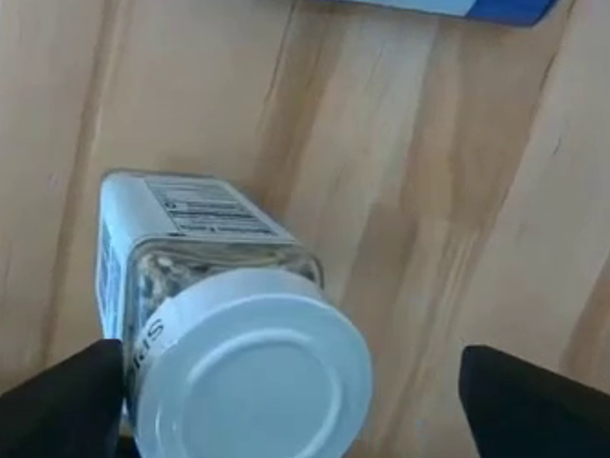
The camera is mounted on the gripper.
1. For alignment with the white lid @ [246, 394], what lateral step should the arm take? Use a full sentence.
The arm's lateral step to align the jaws with the white lid @ [246, 394] is 0.009 m to the left.
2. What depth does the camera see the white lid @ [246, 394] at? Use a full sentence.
The camera sees the white lid @ [246, 394] at a depth of 0.094 m.
